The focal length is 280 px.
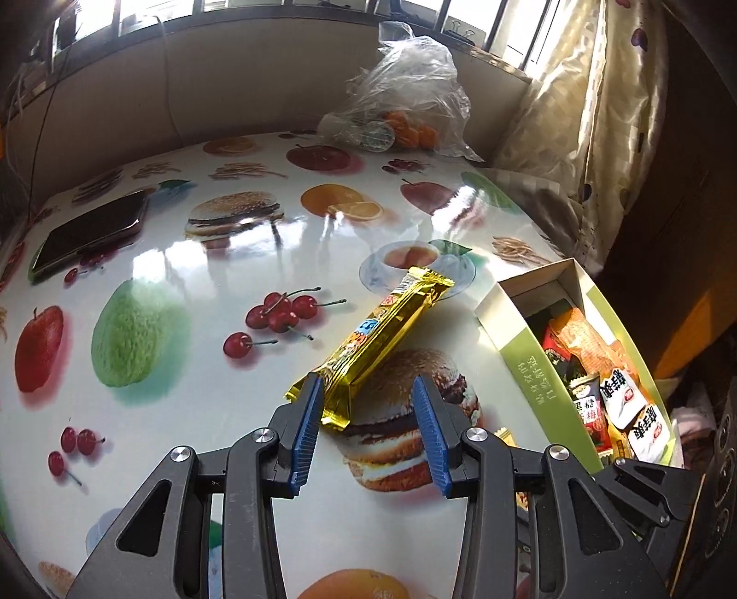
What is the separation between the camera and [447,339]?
7.66 inches

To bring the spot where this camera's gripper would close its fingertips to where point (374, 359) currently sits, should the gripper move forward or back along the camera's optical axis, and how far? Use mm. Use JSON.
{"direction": "forward", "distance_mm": 27}

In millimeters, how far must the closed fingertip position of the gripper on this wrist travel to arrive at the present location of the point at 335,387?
21

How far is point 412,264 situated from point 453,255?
49mm

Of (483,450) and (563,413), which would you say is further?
(563,413)

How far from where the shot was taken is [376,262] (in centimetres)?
22.6

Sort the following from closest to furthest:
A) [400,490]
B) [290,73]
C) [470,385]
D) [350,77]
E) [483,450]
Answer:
1. [483,450]
2. [400,490]
3. [470,385]
4. [290,73]
5. [350,77]

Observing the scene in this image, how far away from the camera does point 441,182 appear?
1.121 ft

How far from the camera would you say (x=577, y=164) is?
450mm

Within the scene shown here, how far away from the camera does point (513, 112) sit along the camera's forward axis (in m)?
0.514

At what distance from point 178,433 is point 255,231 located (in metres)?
0.168

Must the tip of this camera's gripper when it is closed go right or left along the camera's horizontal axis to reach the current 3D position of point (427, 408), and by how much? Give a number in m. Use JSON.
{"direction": "right", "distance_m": 0.022}

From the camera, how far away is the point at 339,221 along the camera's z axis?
0.248 m

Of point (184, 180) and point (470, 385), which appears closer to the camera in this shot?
point (470, 385)

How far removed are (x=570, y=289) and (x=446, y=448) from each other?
273mm

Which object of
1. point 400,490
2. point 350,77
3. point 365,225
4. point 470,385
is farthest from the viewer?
point 350,77

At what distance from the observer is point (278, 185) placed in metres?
0.270

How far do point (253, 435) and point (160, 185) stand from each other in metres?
0.325

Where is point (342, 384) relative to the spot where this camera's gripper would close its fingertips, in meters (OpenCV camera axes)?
(-0.012, 0.004, 0.012)

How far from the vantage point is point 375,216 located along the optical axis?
0.862 feet

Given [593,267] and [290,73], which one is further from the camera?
[593,267]

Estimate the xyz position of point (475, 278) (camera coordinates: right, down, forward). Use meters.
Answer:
(0.097, -0.028, 0.239)

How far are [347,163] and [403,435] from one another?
31.3 cm

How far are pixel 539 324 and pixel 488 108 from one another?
1.883 ft

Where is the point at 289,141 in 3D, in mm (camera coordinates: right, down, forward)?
(-109, -239, 343)

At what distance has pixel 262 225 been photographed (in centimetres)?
22.8

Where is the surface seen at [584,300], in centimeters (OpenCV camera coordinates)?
(23.2, -1.0, 23.7)
